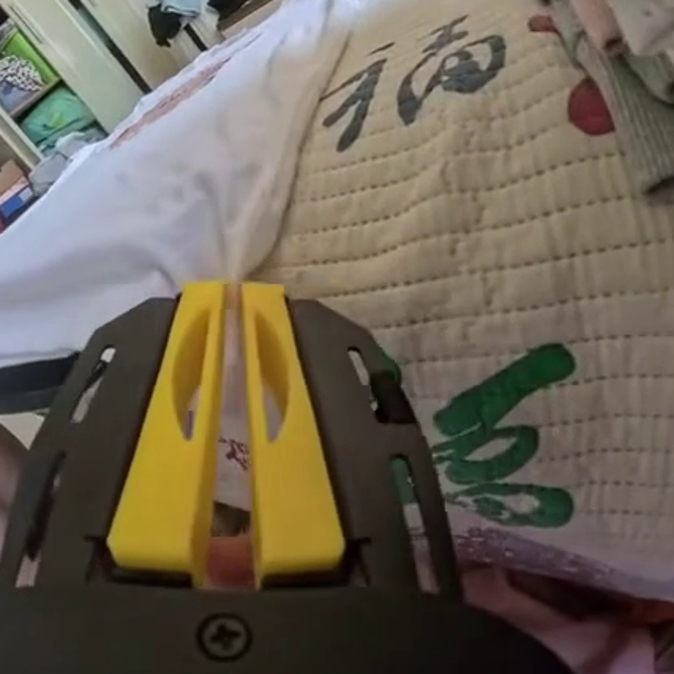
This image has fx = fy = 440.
Tell me how far into the scene the surface at (611, 310) sits, measured from the camera. (Unit: millimeters) Reply in plain English.
Answer: Estimated at 139 millimetres.
Depth to the surface at (76, 273), please. (Unit: millimeters) Reply in plain English.
Answer: Around 268 millimetres.
How far does the camera sit from the surface at (472, 161)? (Unit: millimeters) Reply in plain English.
Answer: That's 162 millimetres.
Which one is deeper in the image, the surface at (93, 104) or the surface at (157, 414)? Reply in plain English.
Answer: That's the surface at (93, 104).
Is the surface at (581, 272) less than 350 millimetres out from the lens?
Answer: yep
Length of the straight line joining the surface at (169, 441) and the surface at (611, 310)? (Unit: millimeters) Reply in plain English.
Answer: roughly 142 millimetres
How far away from the viewer does the surface at (169, 441) sit? (Unit: millimeters) Reply in plain English.
Answer: Close to 73 millimetres.
What's the length of the vector from the surface at (157, 414) to the surface at (472, 161)? (Unit: millimeters) Reply in plain English.
Answer: About 146 millimetres apart.
